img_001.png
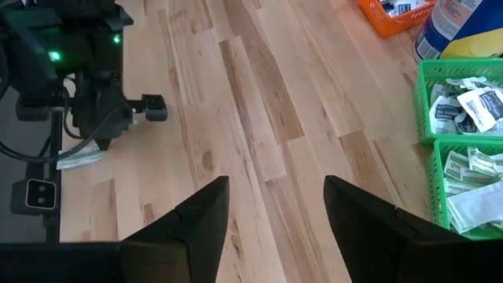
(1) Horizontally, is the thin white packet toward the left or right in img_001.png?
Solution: right
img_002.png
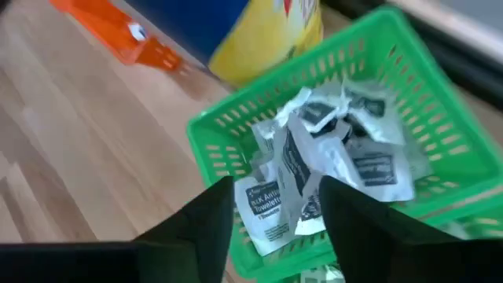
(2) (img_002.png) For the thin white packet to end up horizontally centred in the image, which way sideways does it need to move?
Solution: left
